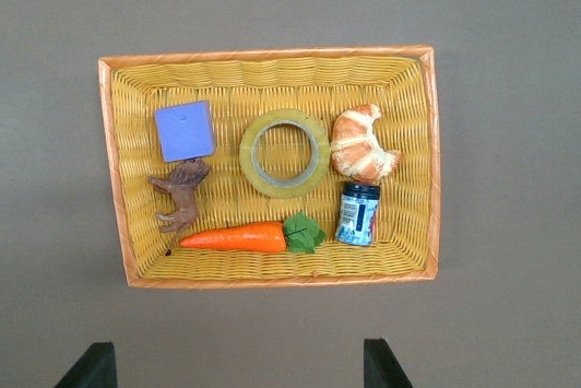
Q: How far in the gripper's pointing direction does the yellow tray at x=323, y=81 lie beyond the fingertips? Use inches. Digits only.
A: 15.6
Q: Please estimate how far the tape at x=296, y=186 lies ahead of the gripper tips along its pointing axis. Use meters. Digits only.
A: 0.384
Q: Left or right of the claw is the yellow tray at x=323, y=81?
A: right
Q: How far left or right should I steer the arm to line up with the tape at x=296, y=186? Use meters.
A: right: 0.050
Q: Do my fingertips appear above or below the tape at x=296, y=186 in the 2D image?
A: below
